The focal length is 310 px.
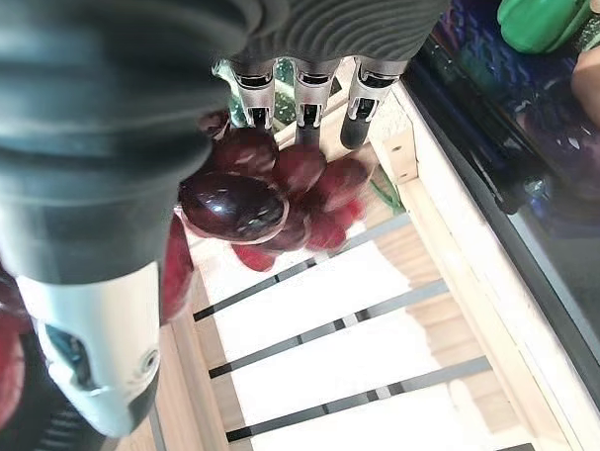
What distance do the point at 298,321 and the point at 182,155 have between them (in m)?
0.313

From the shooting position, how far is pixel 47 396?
9.4 cm

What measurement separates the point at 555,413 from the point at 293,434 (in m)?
0.238

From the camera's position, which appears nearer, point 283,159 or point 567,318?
point 283,159

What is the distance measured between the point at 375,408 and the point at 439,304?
12.1 centimetres

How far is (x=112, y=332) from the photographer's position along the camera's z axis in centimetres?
6.5

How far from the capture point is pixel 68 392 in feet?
0.227

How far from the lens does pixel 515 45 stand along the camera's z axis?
1.038 feet

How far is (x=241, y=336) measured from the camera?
1.195ft

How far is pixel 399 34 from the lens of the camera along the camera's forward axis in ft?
0.276

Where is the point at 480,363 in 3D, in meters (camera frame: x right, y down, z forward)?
(0.163, 0.125, 0.283)

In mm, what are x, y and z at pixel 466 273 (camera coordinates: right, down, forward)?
(130, 38, 249)

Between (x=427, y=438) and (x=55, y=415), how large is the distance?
30.6 centimetres

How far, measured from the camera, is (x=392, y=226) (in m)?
0.325

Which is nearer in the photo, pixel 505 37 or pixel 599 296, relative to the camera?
pixel 599 296

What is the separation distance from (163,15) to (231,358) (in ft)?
1.246

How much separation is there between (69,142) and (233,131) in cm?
7.8

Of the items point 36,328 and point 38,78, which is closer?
point 38,78

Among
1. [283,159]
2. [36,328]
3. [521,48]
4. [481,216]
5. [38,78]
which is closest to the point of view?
[38,78]

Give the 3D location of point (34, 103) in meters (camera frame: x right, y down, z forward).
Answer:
(-0.034, -0.015, 0.039)

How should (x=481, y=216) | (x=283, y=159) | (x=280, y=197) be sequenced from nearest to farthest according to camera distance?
(x=280, y=197) < (x=283, y=159) < (x=481, y=216)

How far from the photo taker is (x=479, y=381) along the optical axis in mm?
283

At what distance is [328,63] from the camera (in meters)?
0.114
